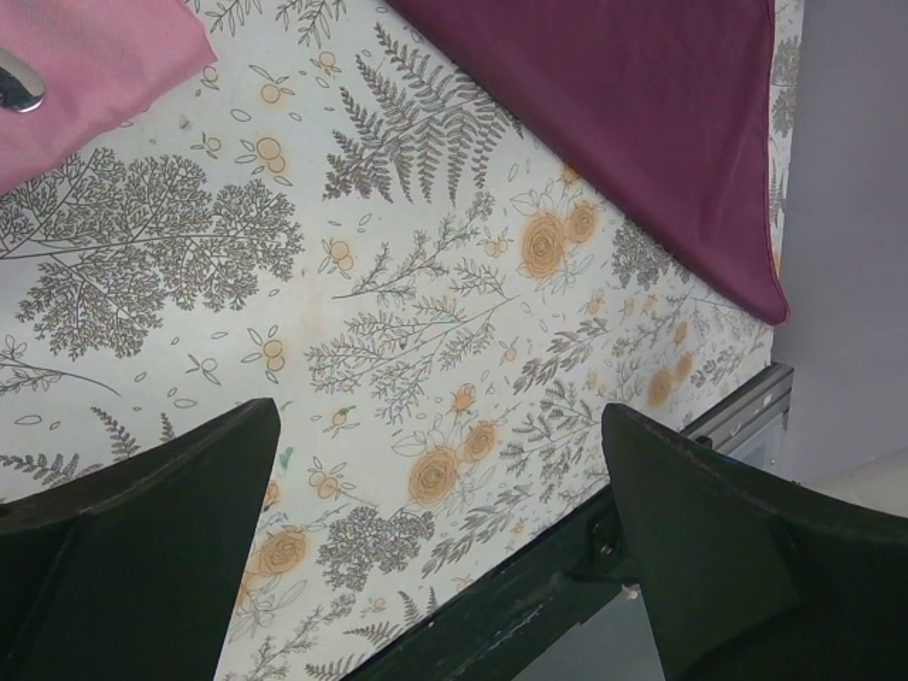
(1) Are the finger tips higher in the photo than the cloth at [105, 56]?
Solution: no
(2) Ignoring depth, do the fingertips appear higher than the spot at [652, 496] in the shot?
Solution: yes
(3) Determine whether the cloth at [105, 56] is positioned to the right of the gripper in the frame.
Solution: no
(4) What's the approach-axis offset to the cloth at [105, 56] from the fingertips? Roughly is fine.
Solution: around 13 cm
